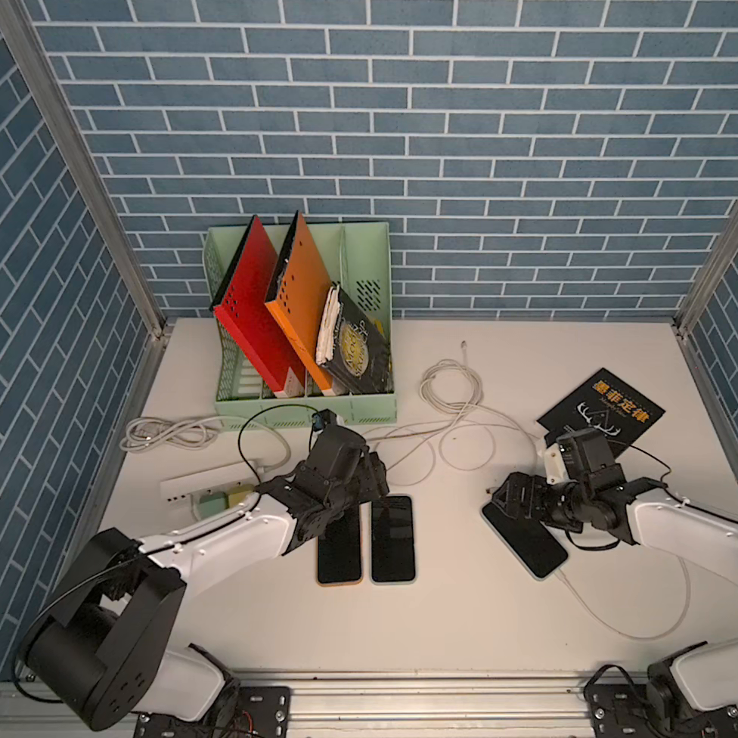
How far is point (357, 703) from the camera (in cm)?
77.1
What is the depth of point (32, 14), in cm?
79.9
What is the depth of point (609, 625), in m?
0.841
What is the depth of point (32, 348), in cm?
85.0
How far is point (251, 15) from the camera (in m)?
0.801
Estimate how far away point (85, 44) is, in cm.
83.3
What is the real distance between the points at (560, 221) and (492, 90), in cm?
29.6
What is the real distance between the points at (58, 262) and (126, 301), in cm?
24.3
